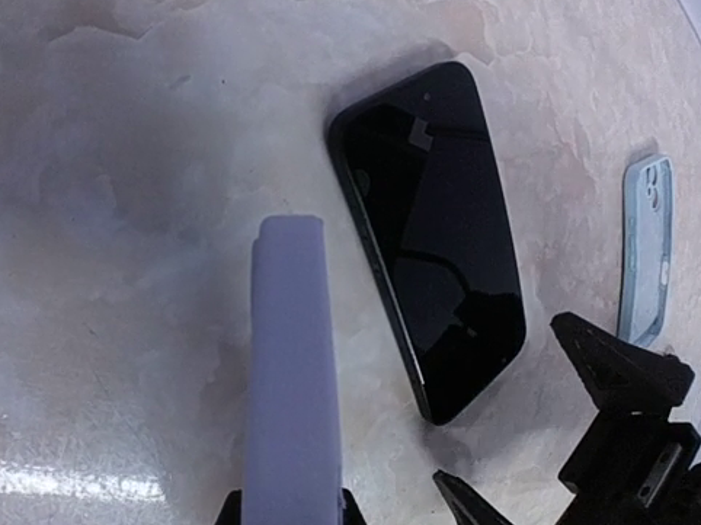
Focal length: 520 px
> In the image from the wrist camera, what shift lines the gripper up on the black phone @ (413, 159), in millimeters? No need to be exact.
46 mm right / 41 mm up
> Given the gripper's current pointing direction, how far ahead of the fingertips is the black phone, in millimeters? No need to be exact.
About 110 mm
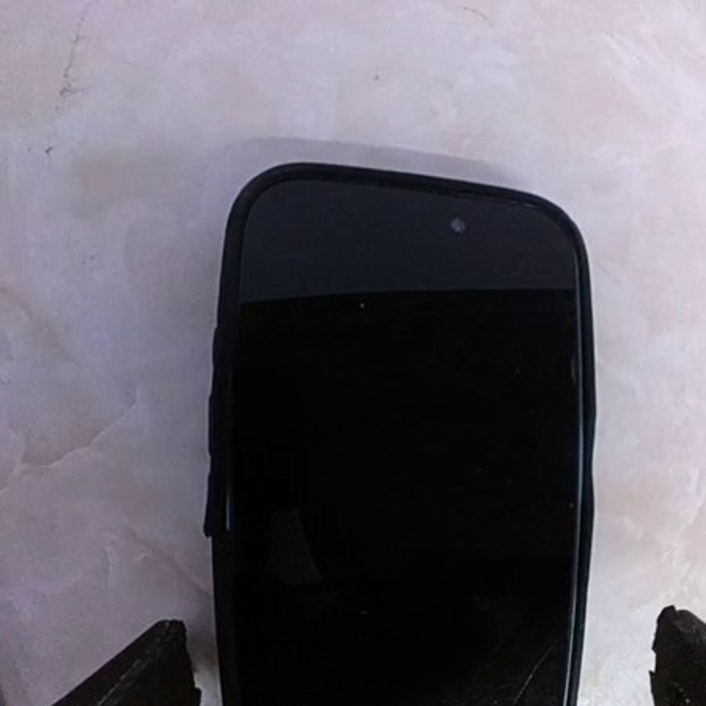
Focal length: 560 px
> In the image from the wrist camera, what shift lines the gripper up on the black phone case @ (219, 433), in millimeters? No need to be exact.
36 mm left / 36 mm up
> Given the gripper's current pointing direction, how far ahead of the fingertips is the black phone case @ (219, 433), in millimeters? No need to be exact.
About 19 mm
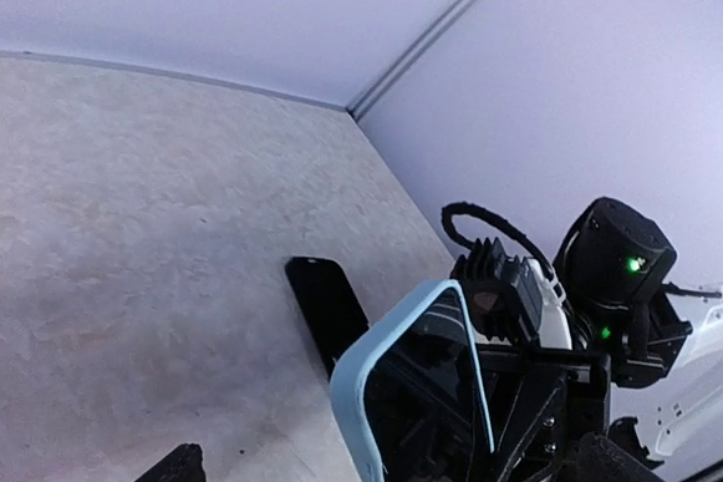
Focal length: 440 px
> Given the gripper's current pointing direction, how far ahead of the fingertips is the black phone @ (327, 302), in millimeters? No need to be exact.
About 317 mm
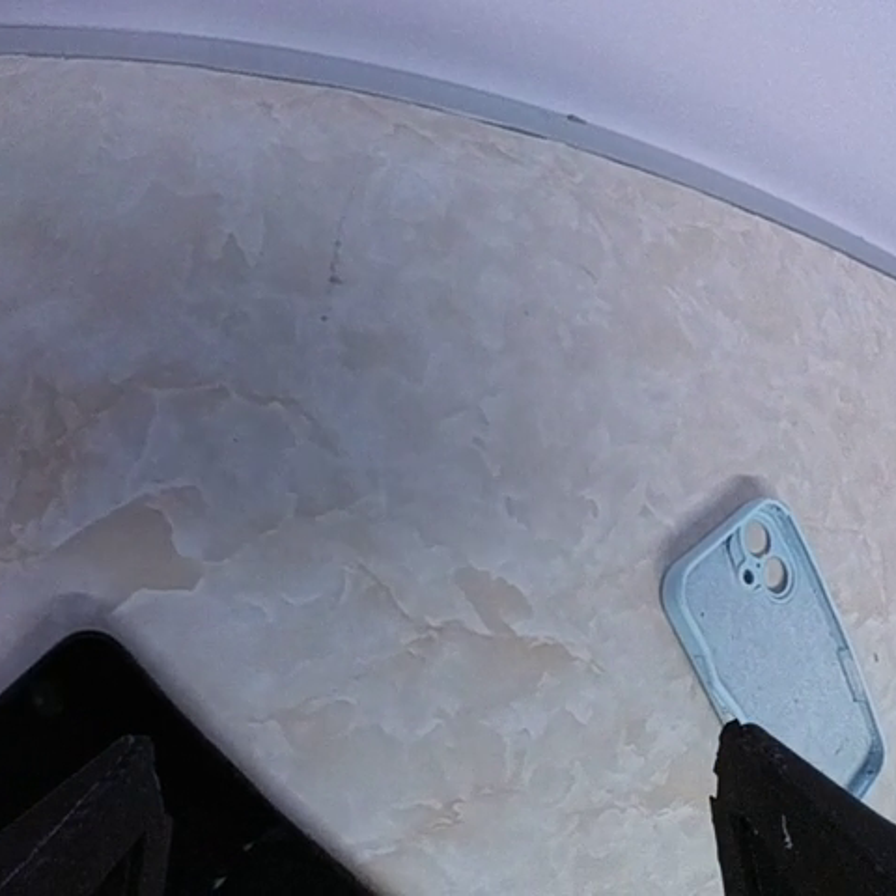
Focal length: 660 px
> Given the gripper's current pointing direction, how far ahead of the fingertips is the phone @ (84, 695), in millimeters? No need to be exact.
About 44 mm
